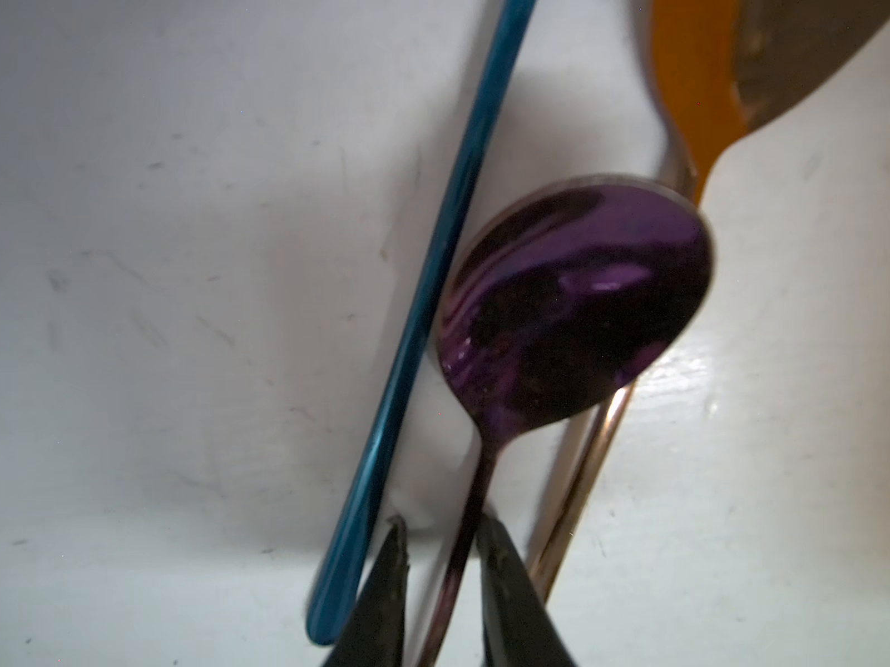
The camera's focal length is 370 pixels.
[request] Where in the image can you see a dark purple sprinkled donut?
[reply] not in view
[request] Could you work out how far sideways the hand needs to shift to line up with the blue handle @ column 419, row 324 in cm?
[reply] left: 0.5 cm
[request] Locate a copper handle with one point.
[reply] column 581, row 480
